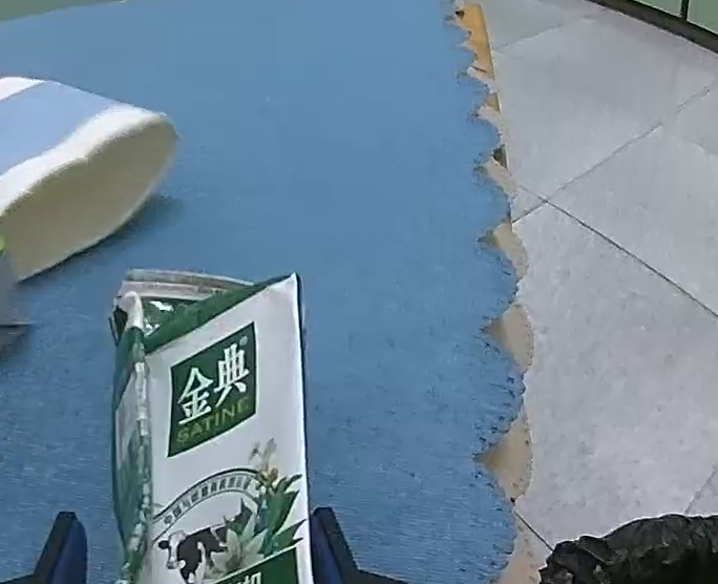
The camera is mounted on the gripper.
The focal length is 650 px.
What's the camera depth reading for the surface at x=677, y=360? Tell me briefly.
0.854 m.
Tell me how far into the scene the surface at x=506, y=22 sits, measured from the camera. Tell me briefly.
The depth is 1.792 m.
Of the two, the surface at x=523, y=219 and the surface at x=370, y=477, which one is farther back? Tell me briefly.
The surface at x=523, y=219 is farther.
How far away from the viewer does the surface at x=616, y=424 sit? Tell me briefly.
It's roughly 0.780 m from the lens.
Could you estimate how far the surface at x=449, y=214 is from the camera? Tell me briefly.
Around 0.211 m.
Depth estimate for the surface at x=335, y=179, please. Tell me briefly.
That's 0.234 m.
